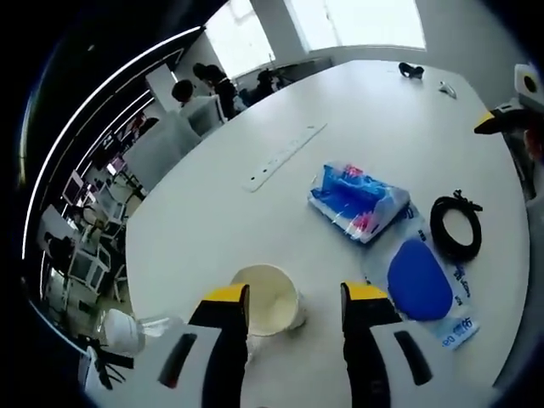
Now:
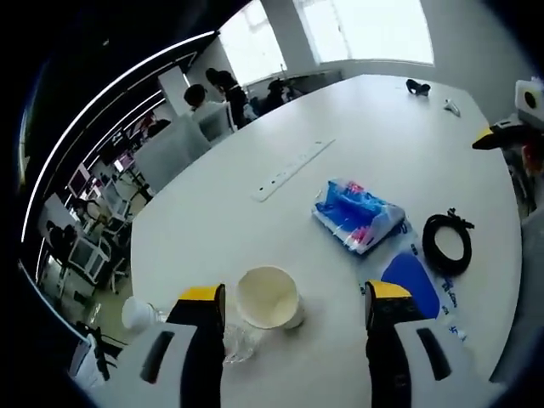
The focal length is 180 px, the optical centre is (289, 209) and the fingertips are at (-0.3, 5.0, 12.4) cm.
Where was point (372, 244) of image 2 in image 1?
[377, 231]
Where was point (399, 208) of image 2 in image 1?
[403, 191]
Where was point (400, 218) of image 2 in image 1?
[405, 201]
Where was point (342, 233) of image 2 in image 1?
[342, 220]
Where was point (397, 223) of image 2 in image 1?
[402, 208]
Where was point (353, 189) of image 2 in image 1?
[351, 172]
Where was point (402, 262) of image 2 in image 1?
[409, 249]
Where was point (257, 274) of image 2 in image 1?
[250, 274]
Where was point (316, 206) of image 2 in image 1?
[312, 192]
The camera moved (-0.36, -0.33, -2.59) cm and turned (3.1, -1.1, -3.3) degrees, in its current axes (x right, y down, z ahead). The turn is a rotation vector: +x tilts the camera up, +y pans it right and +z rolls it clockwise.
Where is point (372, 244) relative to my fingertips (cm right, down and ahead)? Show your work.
Same point in image 1: (377, 231)
Lens distortion: small
Corrected for the turn = (377, 231) rotated by (-3.1, 1.1, 3.3) degrees = (380, 246)
Parallax in x = 380 − 372 = 8 px, too small to triangulate
Depth ≈ 22.1 cm
Right of the camera ≈ 11.2 cm
Down from the camera ≈ 4.7 cm
Offset = (right, down, depth) − fingertips = (11.2, 4.7, 22.1) − (-0.3, 5.0, 12.4) = (11.5, -0.3, 9.7) cm
If I closed now, would that point be between the fingertips? no
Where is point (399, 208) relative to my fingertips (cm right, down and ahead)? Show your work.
Same point in image 1: (403, 191)
Lens distortion: too large to triangulate
Depth ≈ 22.4 cm
Right of the camera ≈ 15.7 cm
Down from the camera ≈ -0.1 cm
Offset = (right, down, depth) − fingertips = (15.7, -0.1, 22.4) − (-0.3, 5.0, 12.4) = (16.0, -5.1, 10.0) cm
If I closed now, would that point be between the fingertips? no
